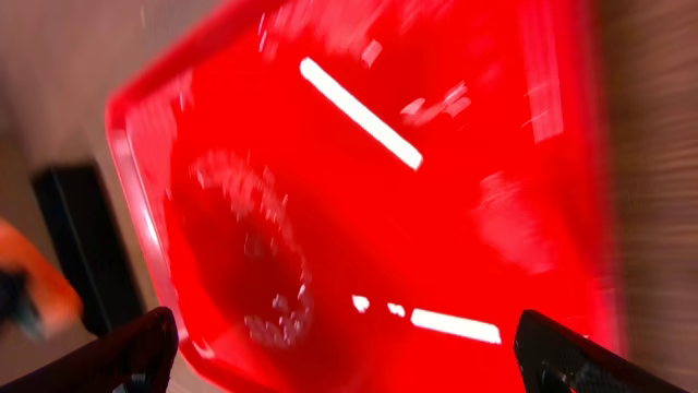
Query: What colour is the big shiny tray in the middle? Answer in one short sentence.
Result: The tray is bright red.
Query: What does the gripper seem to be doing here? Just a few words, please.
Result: Reaching over a shiny tray
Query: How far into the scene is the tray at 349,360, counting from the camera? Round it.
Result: 0.23m
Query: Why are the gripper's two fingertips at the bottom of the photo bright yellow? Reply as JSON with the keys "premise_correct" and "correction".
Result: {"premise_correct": false, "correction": "The fingertips at the bottom of the photo are black, not bright yellow."}
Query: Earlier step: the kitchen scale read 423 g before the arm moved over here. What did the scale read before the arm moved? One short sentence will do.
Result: The scale read 423 g.
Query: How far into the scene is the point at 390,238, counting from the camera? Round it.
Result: 0.18m
